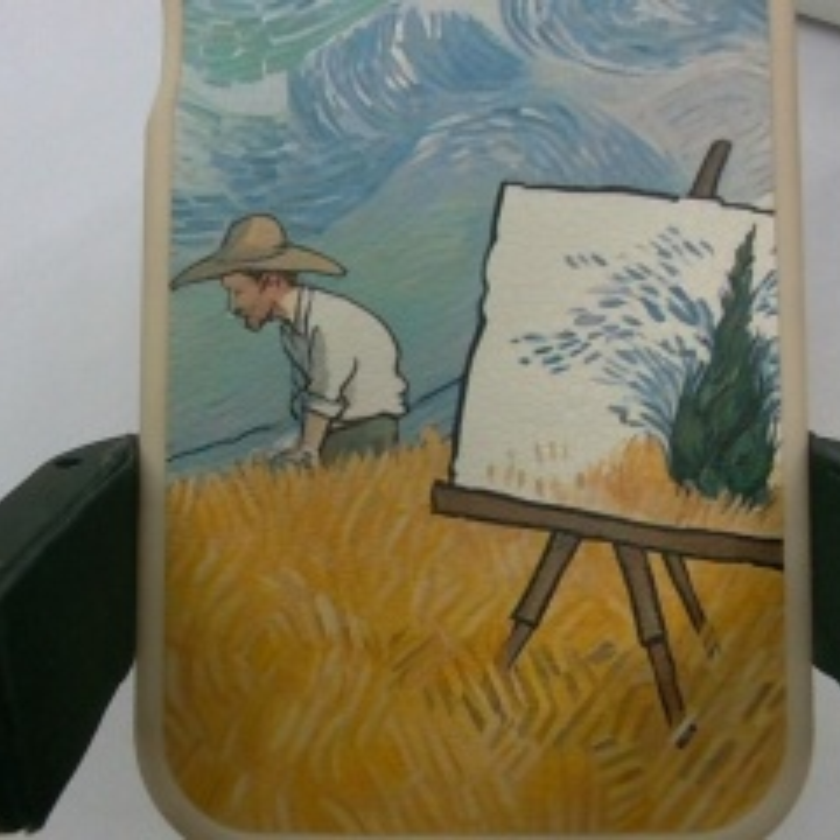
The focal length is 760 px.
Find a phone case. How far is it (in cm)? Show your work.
Pixel: (477, 512)
Opposite edges: (145, 418), (803, 418)
Size in the image = 803 − 145 = 658 px
True size ≈ 7.2 cm
Depth = focal length × true size ÷ size in the image = 760 × 7.2 ÷ 658 = 8.3 cm
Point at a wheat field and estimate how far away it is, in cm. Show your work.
Pixel: (355, 726)
Opposite edges: (166, 633), (782, 633)
Size in the image = 782 − 166 = 616 px
True size ≈ 6.6 cm
Depth = focal length × true size ÷ size in the image = 760 × 6.6 ÷ 616 = 8.1 cm
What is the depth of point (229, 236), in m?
0.084
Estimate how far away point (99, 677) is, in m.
0.076
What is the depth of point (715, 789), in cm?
8.0
